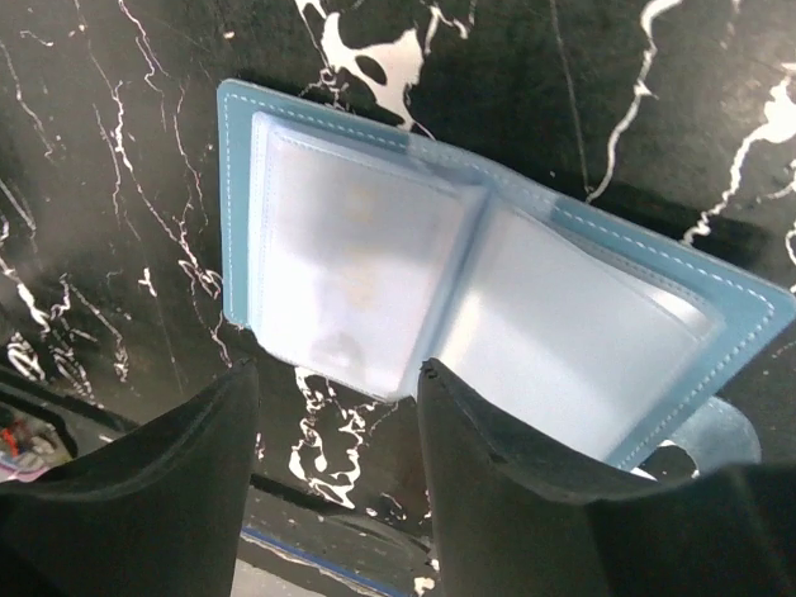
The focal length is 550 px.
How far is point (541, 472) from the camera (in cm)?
7.5
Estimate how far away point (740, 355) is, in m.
0.135
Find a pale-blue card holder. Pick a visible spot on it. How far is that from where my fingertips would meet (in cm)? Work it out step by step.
Where the fingertips would meet: pixel (336, 369), depth ≈ 14.9 cm
Pale-blue card holder: pixel (407, 257), depth ≈ 16.3 cm
Forward = object depth - fingertip depth = 16.3 - 14.9 = 1.4 cm
Right of the fingertips ≈ 2.1 cm
Down from the fingertips ≈ -3.1 cm
Distance = sqrt(forward^2 + right^2 + down^2) = sqrt(1.4^2 + 2.1^2 + (-3.1)^2) = 4.0 cm
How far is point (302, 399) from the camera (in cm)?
25.8
